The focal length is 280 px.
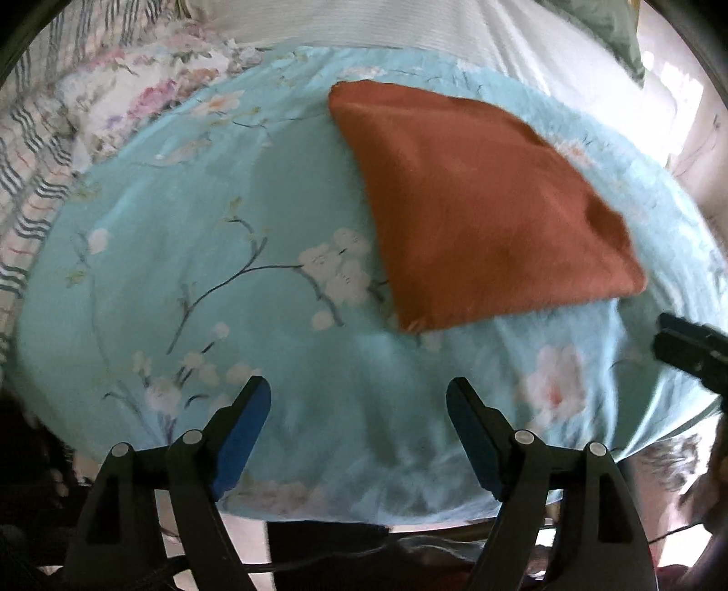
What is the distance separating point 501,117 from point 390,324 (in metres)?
0.300

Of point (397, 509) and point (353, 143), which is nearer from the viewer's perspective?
point (397, 509)

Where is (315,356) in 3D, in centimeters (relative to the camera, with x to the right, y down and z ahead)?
(-2.0, 2.4, 12.9)

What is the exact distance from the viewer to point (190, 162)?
0.710 feet

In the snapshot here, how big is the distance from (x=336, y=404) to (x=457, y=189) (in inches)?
5.32

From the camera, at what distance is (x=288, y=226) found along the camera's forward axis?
0.567ft

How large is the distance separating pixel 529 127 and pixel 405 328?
308 millimetres

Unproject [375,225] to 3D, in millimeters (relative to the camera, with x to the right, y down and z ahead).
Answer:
(10, -48, 161)

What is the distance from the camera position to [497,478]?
0.207 feet

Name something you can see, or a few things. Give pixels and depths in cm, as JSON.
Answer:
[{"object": "light-blue floral bedsheet", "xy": [181, 218], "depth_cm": 17.5}, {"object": "rust-orange knitted garment", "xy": [473, 204], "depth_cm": 14.4}]

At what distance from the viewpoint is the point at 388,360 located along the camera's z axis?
5.09 inches

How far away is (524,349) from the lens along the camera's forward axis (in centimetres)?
13.4

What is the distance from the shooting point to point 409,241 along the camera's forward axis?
0.133m

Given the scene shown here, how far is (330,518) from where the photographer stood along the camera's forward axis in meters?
0.108

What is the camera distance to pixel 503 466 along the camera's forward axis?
64 mm

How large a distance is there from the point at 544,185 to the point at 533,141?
0.348ft

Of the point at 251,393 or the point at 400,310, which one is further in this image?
the point at 400,310

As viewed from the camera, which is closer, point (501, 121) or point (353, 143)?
point (353, 143)
